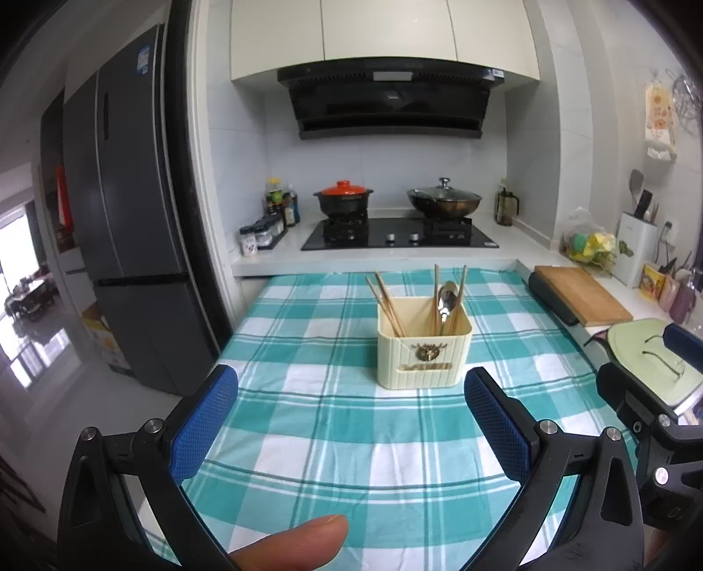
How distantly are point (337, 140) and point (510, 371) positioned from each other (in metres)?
1.21

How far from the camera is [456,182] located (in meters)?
1.23

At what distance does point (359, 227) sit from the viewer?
1073mm

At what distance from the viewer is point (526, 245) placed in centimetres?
91.6

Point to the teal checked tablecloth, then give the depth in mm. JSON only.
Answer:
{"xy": [333, 421], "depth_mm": 410}

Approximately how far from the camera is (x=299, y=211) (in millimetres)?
1368

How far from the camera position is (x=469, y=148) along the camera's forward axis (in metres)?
1.13

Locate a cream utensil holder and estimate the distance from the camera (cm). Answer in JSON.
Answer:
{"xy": [424, 351], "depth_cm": 41.1}

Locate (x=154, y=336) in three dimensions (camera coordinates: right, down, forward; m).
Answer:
(-0.948, 0.220, 1.058)

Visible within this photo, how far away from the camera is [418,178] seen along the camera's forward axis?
1242 millimetres

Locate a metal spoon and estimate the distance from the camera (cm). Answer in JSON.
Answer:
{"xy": [447, 301], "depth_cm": 48.6}

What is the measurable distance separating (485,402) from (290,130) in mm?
1414

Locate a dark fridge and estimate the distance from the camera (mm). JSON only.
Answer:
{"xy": [128, 245], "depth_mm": 846}

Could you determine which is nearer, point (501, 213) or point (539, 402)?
point (539, 402)

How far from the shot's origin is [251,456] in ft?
1.14

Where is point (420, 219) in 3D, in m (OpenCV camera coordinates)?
(0.342, -0.344, 1.247)

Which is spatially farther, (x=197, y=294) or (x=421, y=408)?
(x=197, y=294)

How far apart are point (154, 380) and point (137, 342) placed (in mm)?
304

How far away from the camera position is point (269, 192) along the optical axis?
4.044ft

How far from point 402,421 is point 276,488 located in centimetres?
22.5

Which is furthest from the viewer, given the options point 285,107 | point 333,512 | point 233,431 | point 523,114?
point 285,107
